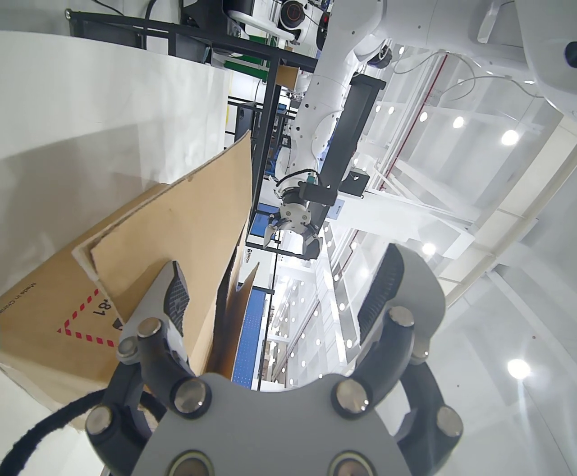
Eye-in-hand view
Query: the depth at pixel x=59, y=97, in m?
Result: ~0.171m
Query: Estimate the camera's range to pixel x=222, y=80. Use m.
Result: ~0.517m
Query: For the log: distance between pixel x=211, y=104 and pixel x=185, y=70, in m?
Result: ~0.147m
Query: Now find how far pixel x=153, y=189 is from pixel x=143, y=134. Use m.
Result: ~0.092m
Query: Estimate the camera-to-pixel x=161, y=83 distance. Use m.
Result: ~0.304m
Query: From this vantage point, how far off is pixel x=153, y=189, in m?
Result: ~0.362m
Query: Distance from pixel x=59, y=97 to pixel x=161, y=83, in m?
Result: ~0.170m
